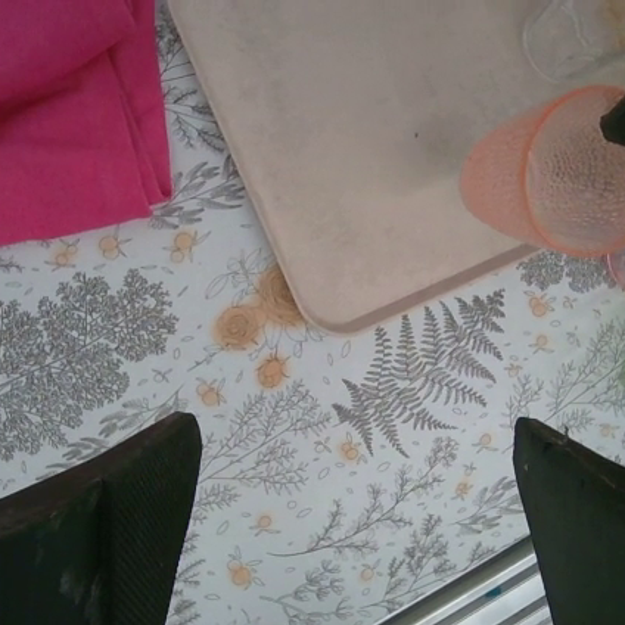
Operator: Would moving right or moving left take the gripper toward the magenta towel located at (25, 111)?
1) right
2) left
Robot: 2) left
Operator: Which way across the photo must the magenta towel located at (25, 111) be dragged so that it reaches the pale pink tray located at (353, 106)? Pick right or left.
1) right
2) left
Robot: 1) right
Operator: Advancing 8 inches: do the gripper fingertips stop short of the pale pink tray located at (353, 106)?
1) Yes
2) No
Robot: 1) Yes
